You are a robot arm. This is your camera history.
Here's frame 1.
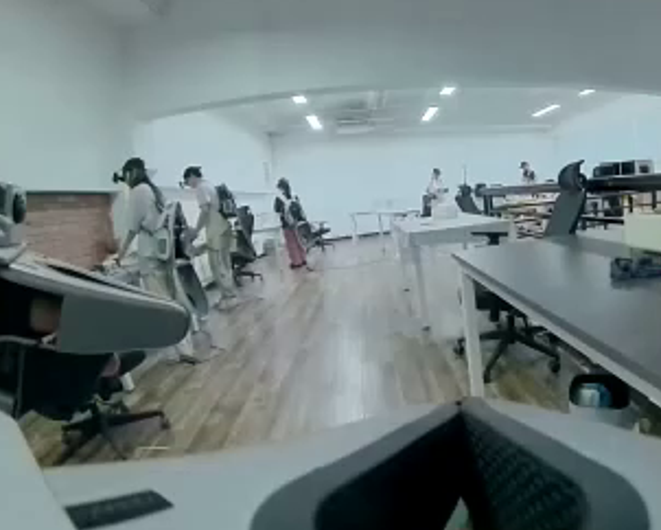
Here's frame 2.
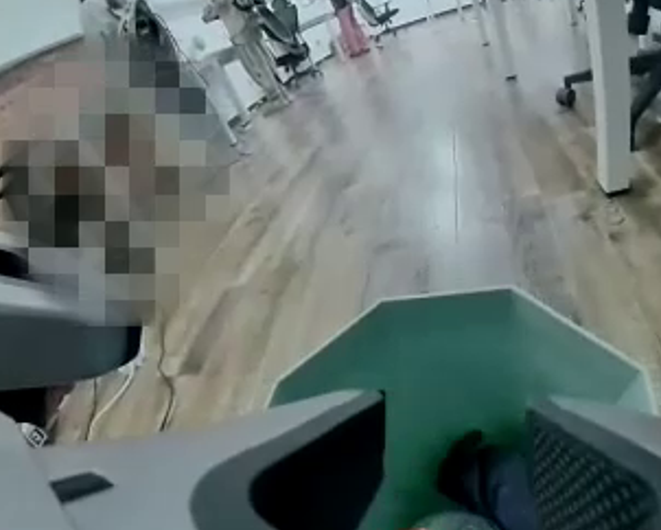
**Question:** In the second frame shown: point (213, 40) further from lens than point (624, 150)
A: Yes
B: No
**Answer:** A

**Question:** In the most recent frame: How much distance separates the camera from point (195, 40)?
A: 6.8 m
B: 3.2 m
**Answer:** B

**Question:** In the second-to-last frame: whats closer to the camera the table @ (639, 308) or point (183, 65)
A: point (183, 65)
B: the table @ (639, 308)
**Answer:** B

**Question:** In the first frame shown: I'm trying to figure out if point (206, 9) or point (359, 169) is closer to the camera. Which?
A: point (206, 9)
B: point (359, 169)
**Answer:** A

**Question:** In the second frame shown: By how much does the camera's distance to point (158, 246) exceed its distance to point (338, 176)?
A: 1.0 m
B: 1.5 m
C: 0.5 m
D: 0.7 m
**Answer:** C

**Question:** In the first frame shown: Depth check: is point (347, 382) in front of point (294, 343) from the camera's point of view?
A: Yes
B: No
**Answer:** A

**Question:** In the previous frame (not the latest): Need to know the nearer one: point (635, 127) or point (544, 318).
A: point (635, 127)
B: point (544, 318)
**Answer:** B

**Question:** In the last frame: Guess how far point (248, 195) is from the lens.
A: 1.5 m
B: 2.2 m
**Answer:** A

